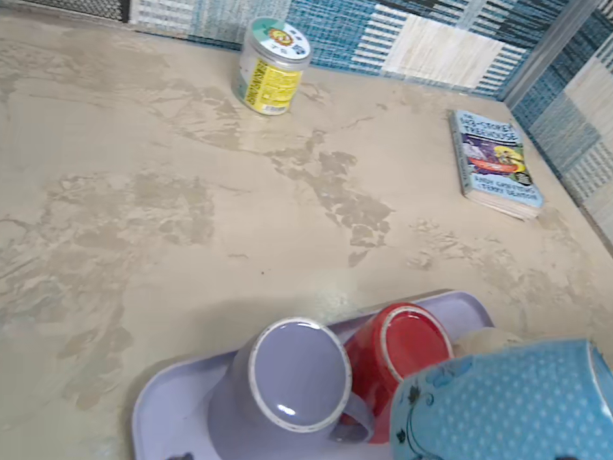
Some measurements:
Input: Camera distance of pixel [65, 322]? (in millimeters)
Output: 372 millimeters
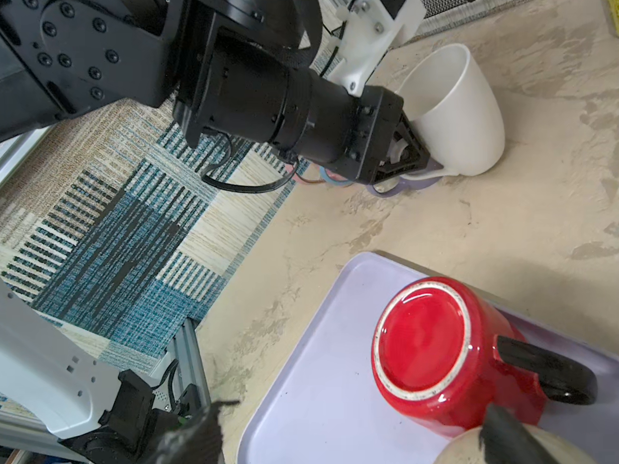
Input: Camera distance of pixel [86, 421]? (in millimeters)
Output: 387 millimeters
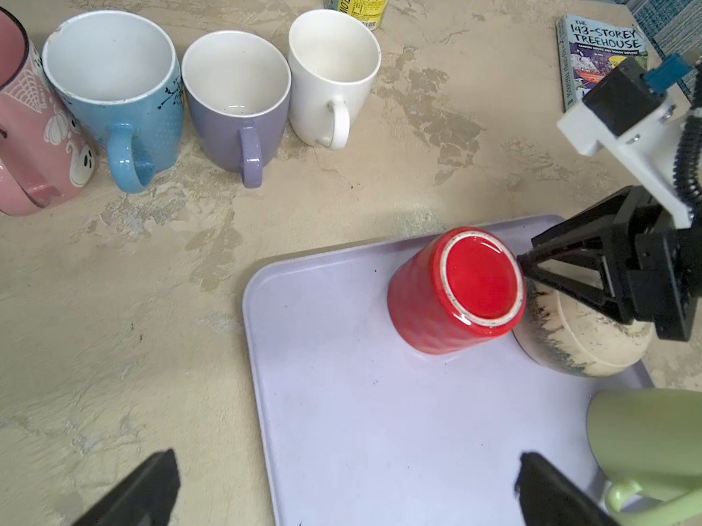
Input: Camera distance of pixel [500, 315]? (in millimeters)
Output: 262 millimeters
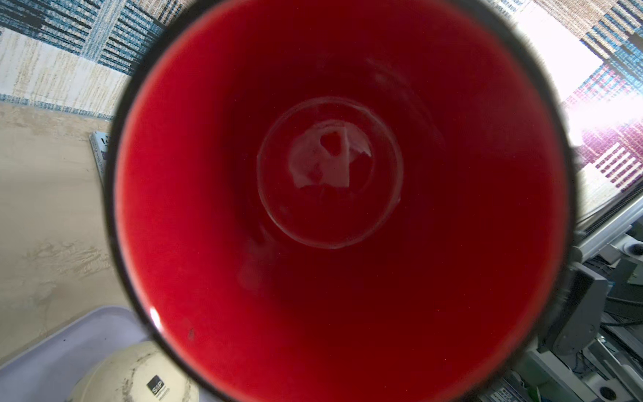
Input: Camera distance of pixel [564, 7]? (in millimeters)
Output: 552 millimeters
